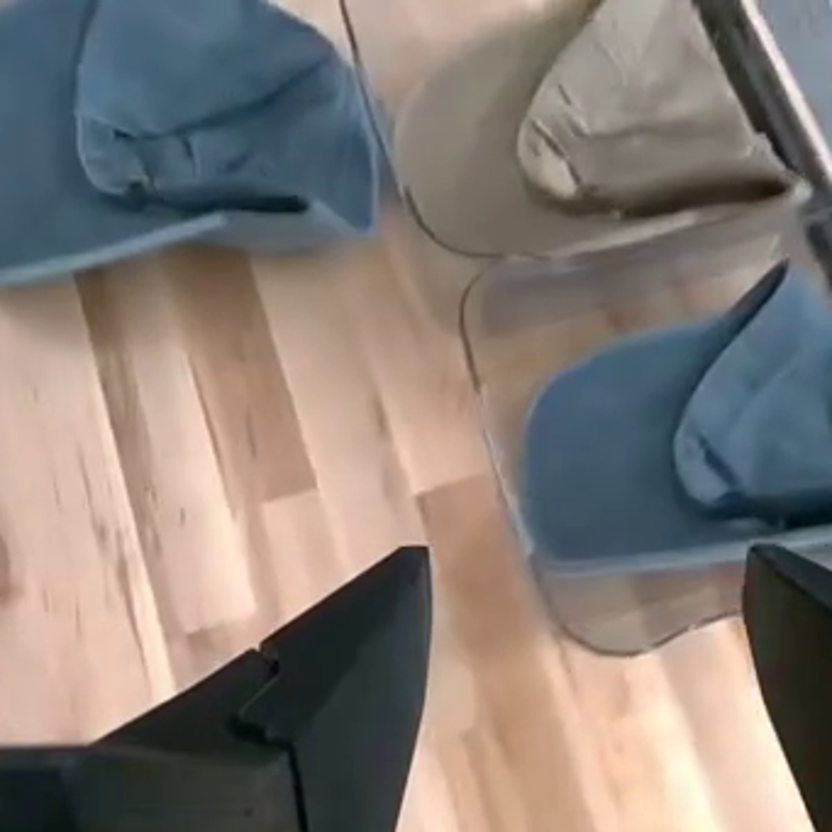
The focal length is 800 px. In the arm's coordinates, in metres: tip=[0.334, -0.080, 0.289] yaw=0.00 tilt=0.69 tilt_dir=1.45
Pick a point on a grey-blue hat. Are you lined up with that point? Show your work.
Grey-blue hat: at (140, 123)
Going straight down, the gripper lands at: (491, 674)
Gap right in the image ~ -0.196 m
Gap up in the image ~ 0.283 m
Image right, in the arm's axes = (cos(yaw), sin(yaw)) = (cos(0.00), sin(0.00)) = (1.000, 0.000)
Image up, in the arm's axes = (-sin(yaw), cos(yaw)) = (0.000, 1.000)
Move = gap right * image right + gap up * image up = -0.196 * (1.000, 0.000) + 0.283 * (0.000, 1.000) = (-0.196, 0.283) m
Goal = tip + move = (0.334, -0.080) + (-0.196, 0.283) = (0.138, 0.203) m
Length of the move = sqrt((-0.196)**2 + 0.283**2) = 0.344 m
Lined up (within 0.02 m)? 0.344 >= 0.02, so no
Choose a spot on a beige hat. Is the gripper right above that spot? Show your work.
Beige hat: at (494, 208)
Going straight down, the gripper lands at: (491, 674)
Gap right in the image ~ -0.004 m
Gap up in the image ~ 0.235 m
Image right, in the arm's axes = (cos(yaw), sin(yaw)) = (cos(0.00), sin(0.00)) = (1.000, 0.000)
Image up, in the arm's axes = (-sin(yaw), cos(yaw)) = (0.000, 1.000)
Move = gap right * image right + gap up * image up = -0.004 * (1.000, 0.000) + 0.235 * (0.000, 1.000) = (-0.004, 0.235) m
Goal = tip + move = (0.334, -0.080) + (-0.004, 0.235) = (0.330, 0.155) m
Length of the move = sqrt((-0.004)**2 + 0.235**2) = 0.235 m
Lined up (within 0.02 m)? 0.235 >= 0.02, so no
